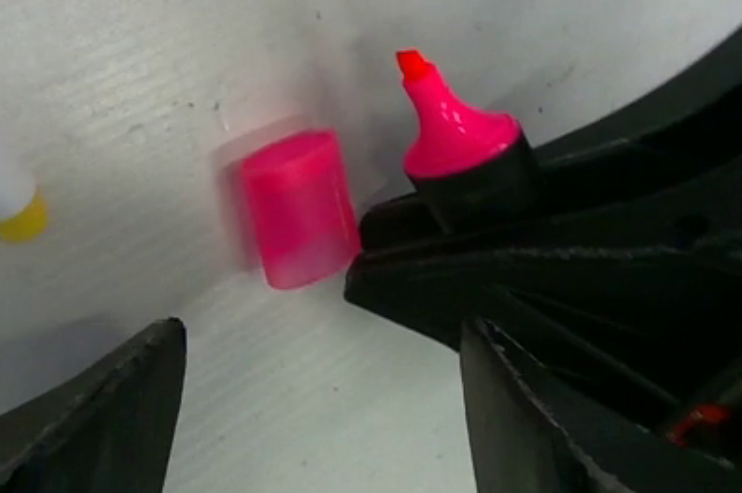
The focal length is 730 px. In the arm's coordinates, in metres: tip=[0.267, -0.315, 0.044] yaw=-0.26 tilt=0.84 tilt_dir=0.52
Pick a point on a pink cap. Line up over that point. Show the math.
Pink cap: at (296, 183)
Where the gripper would land: (239, 274)
Offset right in the picture: about 0.007 m
Offset up in the picture: about 0.025 m
Picture right, in the arm's axes = (cos(yaw), sin(yaw)) = (cos(-0.26), sin(-0.26)) = (0.966, -0.257)
Picture up, in the arm's axes = (-sin(yaw), cos(yaw)) = (0.257, 0.966)
Move = offset right * picture right + offset up * picture up = 0.007 * (0.966, -0.257) + 0.025 * (0.257, 0.966) = (0.013, 0.022) m
Target = tip + move = (0.267, -0.315) + (0.013, 0.022) = (0.280, -0.293) m
Length of the move = sqrt(0.013^2 + 0.022^2) = 0.026 m
Lined up already (within 0.02 m)? 0.026 >= 0.02, so no
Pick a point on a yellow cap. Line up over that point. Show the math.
Yellow cap: at (17, 230)
Where the gripper would land: (239, 274)
Offset right in the picture: about -0.050 m
Offset up in the picture: about 0.023 m
Picture right, in the arm's axes = (cos(yaw), sin(yaw)) = (cos(-0.26), sin(-0.26)) = (0.966, -0.257)
Picture up, in the arm's axes = (-sin(yaw), cos(yaw)) = (0.257, 0.966)
Move = offset right * picture right + offset up * picture up = -0.050 * (0.966, -0.257) + 0.023 * (0.257, 0.966) = (-0.042, 0.035) m
Target = tip + move = (0.267, -0.315) + (-0.042, 0.035) = (0.225, -0.280) m
Length of the move = sqrt((-0.042)^2 + 0.035^2) = 0.055 m
Lined up already (within 0.02 m)? 0.055 >= 0.02, so no
